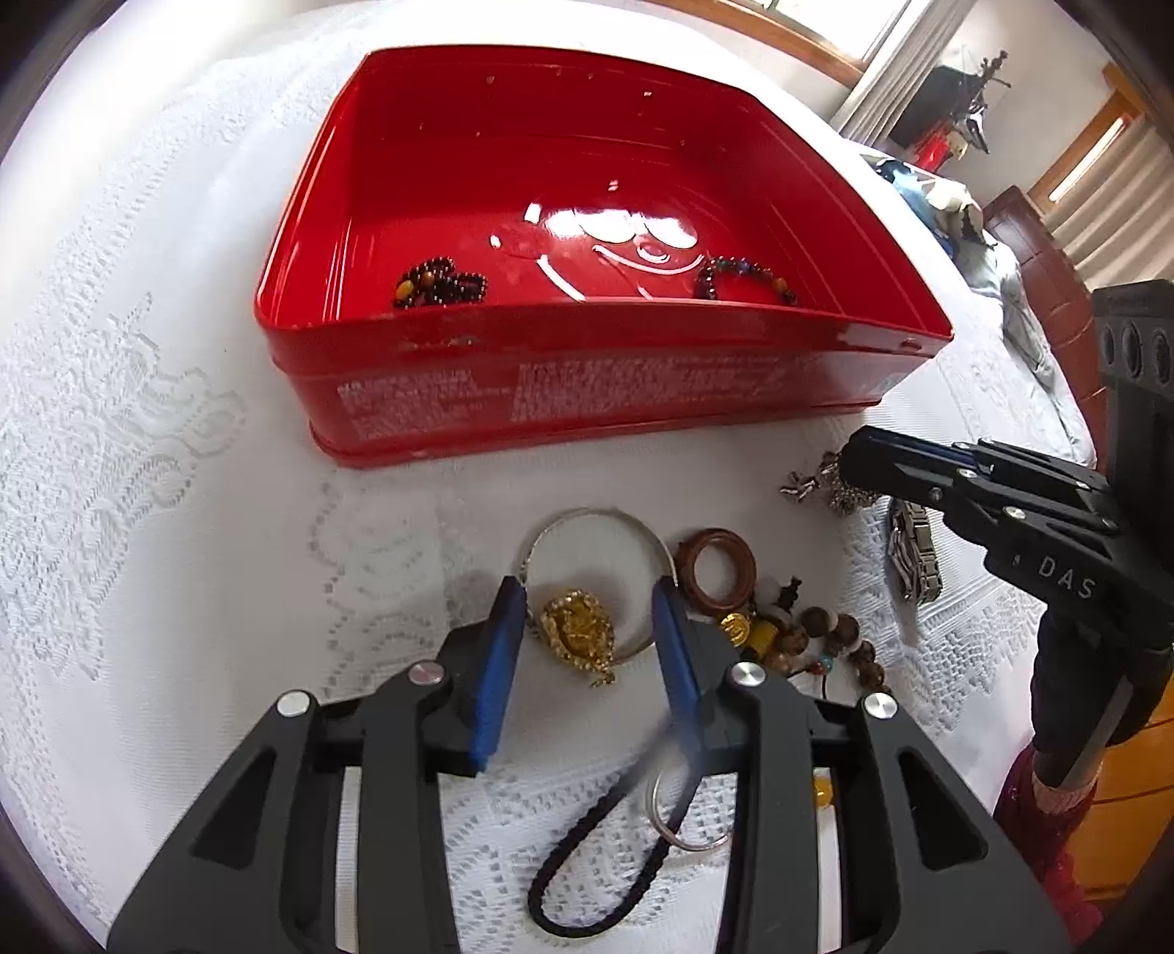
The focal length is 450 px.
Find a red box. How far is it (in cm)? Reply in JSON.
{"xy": [585, 180], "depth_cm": 21.7}
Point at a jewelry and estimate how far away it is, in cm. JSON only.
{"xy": [434, 282], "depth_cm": 14.9}
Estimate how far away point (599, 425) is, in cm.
14.4
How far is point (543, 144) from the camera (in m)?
0.225
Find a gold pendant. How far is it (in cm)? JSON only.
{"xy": [577, 624], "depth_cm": 12.6}
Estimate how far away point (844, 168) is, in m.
0.376
